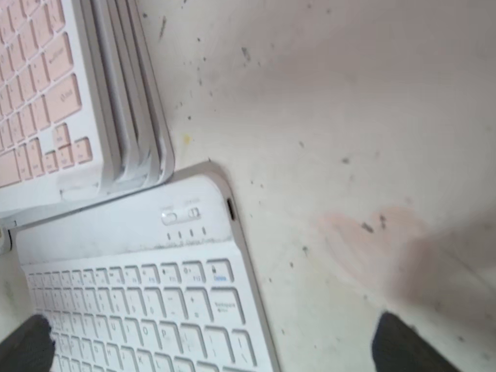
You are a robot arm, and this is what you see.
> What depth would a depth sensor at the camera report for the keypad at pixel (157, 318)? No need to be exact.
Roughly 19 centimeters from the viewpoint.
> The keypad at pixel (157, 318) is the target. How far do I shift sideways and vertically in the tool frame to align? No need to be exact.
It's 3 centimeters to the left and 8 centimeters down.
